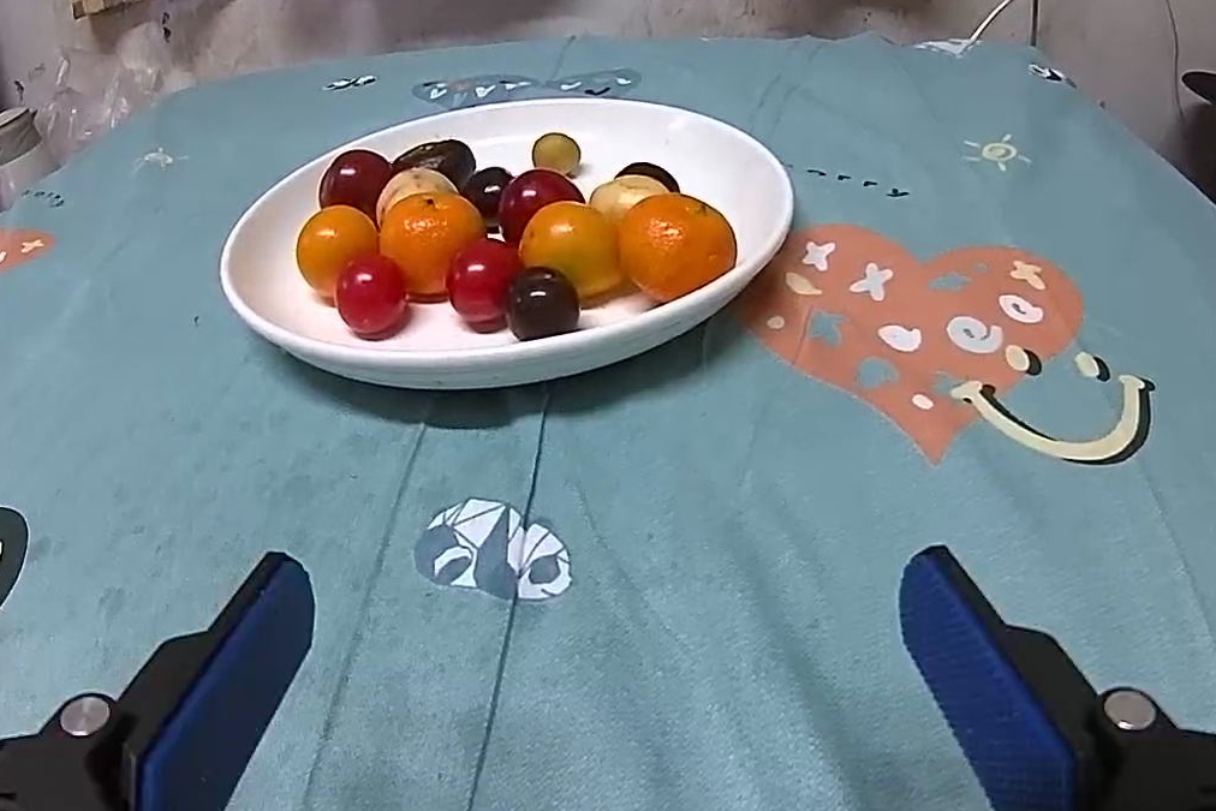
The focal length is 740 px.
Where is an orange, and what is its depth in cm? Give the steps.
Location: (678, 240)
Endpoints: (621, 268), (723, 217)
Size in the image = √((723 − 621)² + (268 − 217)²) = 114 px
True size ≈ 4.2 cm
Distance = focal length × true size / size in the image = 740 × 4.2 / 114 = 27.3 cm
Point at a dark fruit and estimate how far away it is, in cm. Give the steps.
Location: (484, 268)
Endpoints: (466, 320), (496, 239)
Size in the image = √((496 − 466)² + (320 − 239)²) = 86 px
True size ≈ 3.3 cm
Distance = focal length × true size / size in the image = 740 × 3.3 / 86 = 28.4 cm
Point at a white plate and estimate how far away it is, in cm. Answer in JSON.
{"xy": [717, 165], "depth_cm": 36.1}
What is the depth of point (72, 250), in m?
0.389
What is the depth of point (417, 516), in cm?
21.5
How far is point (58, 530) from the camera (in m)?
0.209
